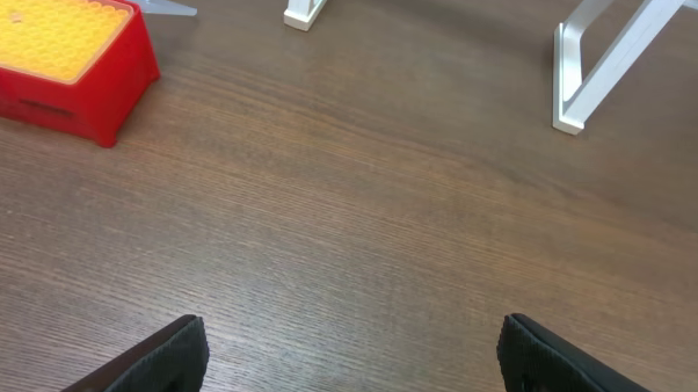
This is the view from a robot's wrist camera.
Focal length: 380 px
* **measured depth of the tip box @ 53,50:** 0.24 m.
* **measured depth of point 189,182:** 0.27 m.
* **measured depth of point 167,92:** 0.31 m.
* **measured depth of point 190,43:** 0.34 m.
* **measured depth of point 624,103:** 0.41 m.
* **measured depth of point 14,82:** 0.23 m.
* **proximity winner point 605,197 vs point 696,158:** Point 605,197.
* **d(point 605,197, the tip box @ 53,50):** 0.44 m.
